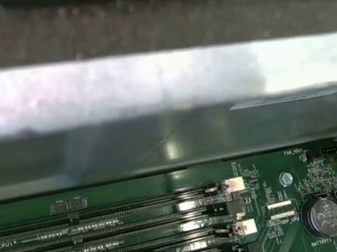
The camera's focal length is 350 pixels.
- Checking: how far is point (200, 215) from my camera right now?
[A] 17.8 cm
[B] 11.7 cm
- A
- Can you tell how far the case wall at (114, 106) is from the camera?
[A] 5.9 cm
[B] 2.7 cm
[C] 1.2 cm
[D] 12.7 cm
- B
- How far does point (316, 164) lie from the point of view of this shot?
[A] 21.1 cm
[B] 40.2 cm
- A
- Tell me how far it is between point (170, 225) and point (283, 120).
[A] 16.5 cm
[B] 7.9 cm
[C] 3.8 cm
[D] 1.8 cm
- B
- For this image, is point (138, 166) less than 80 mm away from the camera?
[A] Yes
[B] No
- B
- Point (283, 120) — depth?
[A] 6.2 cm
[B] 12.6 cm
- B
